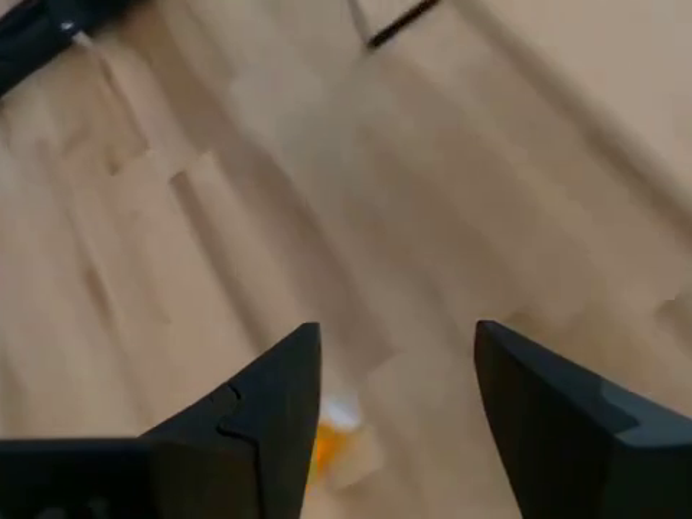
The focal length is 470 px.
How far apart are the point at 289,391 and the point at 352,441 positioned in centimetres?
23.8

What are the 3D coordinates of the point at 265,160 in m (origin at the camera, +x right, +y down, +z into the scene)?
(-0.063, -0.078, 0.372)

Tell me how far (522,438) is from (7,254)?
1.576 feet

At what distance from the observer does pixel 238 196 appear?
0.370 metres

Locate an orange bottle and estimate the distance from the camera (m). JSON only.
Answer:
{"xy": [329, 431], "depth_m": 0.297}

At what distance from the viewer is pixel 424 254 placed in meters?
0.311

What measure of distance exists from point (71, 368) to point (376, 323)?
0.809 ft

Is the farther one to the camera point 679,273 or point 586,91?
point 586,91

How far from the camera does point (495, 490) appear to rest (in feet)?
0.860

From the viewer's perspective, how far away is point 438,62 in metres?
0.349

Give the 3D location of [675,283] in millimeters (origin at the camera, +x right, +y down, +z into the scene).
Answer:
(193, 14, 264)

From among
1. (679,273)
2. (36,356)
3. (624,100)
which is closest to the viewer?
(679,273)

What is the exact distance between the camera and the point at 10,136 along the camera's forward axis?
1.541 feet

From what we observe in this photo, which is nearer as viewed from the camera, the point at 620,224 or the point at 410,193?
the point at 620,224

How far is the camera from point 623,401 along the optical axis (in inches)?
2.59

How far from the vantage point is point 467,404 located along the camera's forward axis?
27.8cm

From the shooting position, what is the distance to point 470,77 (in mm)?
337

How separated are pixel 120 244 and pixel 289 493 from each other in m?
0.366
